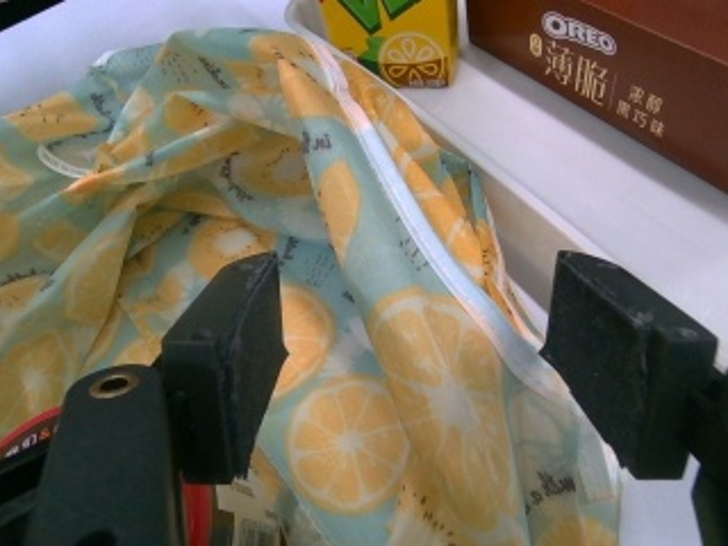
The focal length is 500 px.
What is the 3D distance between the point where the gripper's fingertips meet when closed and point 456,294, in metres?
0.007

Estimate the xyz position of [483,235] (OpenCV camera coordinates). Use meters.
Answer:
(0.043, -0.013, 0.176)

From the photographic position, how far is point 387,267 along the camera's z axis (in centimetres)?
10.6

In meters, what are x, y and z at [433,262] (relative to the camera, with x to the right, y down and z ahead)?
(0.016, -0.002, 0.113)

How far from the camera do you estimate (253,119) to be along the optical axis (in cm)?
18.5

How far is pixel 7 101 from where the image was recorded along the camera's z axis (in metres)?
0.373

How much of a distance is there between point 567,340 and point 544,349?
0.022m

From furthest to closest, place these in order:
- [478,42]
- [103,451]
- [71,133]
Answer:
[478,42]
[71,133]
[103,451]

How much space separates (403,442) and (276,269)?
0.343 ft

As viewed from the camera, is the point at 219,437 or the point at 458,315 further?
the point at 458,315

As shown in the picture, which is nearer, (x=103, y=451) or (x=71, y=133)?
(x=103, y=451)

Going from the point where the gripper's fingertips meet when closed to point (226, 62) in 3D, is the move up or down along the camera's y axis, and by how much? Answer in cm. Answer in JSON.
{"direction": "up", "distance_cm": 7.8}

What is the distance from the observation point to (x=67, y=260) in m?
0.209

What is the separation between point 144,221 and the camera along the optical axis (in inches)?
10.01

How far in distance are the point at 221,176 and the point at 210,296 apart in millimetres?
175

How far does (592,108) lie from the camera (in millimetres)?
235

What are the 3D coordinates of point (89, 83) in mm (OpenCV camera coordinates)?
(-131, -91, 242)

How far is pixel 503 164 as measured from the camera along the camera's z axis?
23.5 cm

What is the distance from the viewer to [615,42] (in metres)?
0.200

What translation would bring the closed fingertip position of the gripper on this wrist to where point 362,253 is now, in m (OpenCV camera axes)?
(-0.014, -0.011, -0.003)

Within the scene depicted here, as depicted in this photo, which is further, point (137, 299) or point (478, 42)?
point (478, 42)

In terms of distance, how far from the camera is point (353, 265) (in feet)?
0.360

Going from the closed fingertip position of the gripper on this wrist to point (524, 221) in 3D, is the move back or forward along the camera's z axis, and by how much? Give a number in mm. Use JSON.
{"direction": "forward", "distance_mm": 73}

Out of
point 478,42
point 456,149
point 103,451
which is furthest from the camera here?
point 478,42

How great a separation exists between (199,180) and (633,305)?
0.218 metres

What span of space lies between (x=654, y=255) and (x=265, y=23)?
0.996ft
